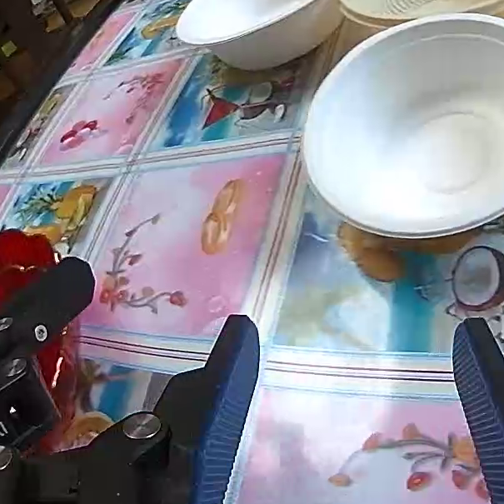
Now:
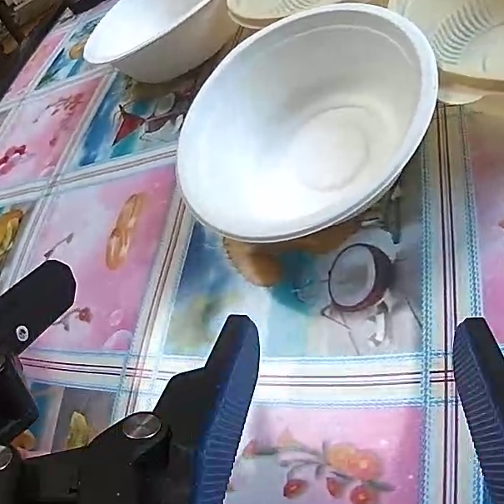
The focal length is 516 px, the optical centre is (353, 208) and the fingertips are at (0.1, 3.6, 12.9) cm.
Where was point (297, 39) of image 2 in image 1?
[425, 43]
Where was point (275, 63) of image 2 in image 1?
[402, 64]
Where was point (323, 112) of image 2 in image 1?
[443, 115]
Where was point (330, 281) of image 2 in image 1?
[453, 281]
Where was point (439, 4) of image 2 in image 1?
out of view
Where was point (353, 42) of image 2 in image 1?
[480, 51]
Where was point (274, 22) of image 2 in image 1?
[400, 23]
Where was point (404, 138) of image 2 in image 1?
out of view
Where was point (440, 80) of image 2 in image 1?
out of view
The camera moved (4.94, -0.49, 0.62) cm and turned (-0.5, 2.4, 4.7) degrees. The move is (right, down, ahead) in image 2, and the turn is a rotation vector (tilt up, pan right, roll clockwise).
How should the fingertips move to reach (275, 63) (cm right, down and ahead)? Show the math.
In image 1: (402, 64)
Lens distortion: small
Corrected for the turn = (402, 64) rotated by (0.5, -2.4, -4.7) degrees = (368, 57)
Shift in x = 368 − 275 = 93 px
Pixels from centre = 368 − 353 = 15 px
Depth = (focal length × move right − pixels from centre × move ahead) / shift = (516 × 4.94 − 15 × 0.62) / 93 = (2549.04 − 9.3) / 93 = 2539.74 / 93 = 27.3 cm
Right of the camera ≈ -4.3 cm
Down from the camera ≈ -7.9 cm
Offset = (right, down, depth) − fingertips = (-4.3, -7.9, 27.3) − (0.1, 3.6, 12.9) = (-4.4, -11.5, 14.4) cm
Between the fingers? no
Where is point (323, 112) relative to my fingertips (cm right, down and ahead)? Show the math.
In image 1: (443, 115)
Lens distortion: small
Corrected for the turn = (443, 115) rotated by (0.5, -2.4, -4.7) degrees = (413, 105)
Shift in x = 413 − 323 = 90 px
Pixels from centre = 413 − 353 = 60 px
Depth = (focal length × move right − pixels from centre × move ahead) / shift = (516 × 4.94 − 60 × 0.62) / 90 = (2549.04 − 37.2) / 90 = 2511.84 / 90 = 27.9 cm
Right of the camera = (x − centre x) × depth / focal length = (323 − 353) × 27.9 / 516 = -1.6 cm
Down from the camera = (y − centre y) × depth / focal length = (112 − 208) × 27.9 / 516 = -5.2 cm
Offset = (right, down, depth) − fingertips = (-1.6, -5.2, 27.9) − (0.1, 3.6, 12.9) = (-1.7, -8.8, 15.0) cm
Between the fingers? no
